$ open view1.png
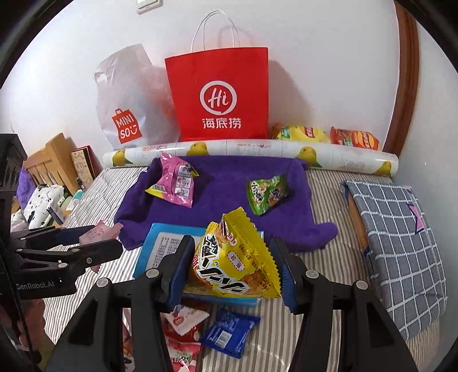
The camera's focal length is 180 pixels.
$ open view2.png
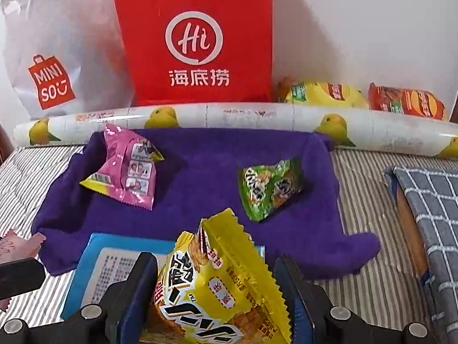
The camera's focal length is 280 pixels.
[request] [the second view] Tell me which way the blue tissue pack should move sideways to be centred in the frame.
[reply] Right.
